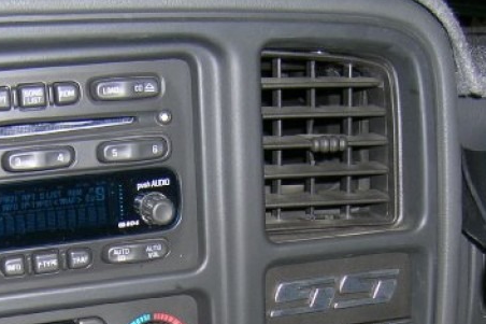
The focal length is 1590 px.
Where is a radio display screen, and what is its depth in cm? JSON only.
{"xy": [28, 212], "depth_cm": 79.5}
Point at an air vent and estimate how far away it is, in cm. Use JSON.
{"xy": [326, 143], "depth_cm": 86.5}
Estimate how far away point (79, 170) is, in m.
0.799
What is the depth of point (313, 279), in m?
0.875
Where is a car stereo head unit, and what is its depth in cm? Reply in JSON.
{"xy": [3, 181], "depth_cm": 78.8}
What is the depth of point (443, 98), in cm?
86.9
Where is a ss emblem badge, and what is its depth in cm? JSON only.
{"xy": [333, 293], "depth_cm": 88.3}
